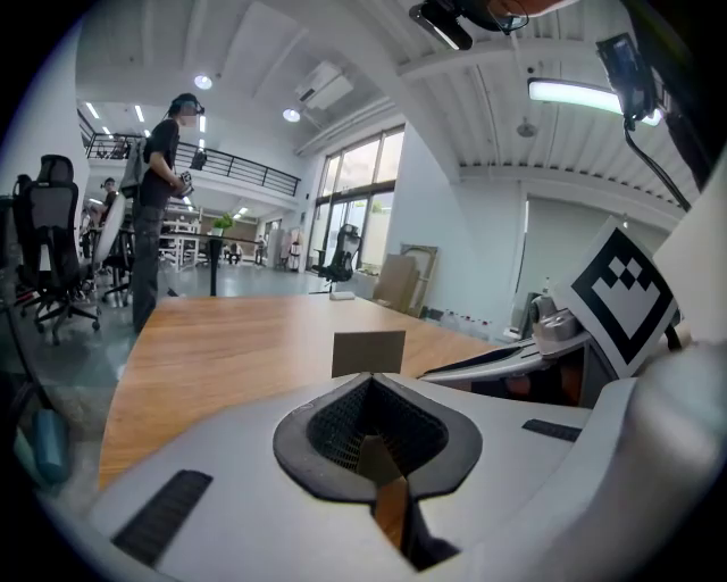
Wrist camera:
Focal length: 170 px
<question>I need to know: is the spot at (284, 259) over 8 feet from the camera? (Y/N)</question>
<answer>Y.</answer>
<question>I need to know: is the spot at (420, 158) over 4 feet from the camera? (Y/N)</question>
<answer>Y.</answer>
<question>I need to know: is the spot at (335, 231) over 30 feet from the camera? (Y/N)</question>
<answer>N.</answer>
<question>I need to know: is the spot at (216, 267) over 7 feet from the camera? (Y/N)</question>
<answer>N.</answer>
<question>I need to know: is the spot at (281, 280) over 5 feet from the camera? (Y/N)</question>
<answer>Y.</answer>
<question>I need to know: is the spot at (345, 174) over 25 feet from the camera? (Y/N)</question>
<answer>N.</answer>
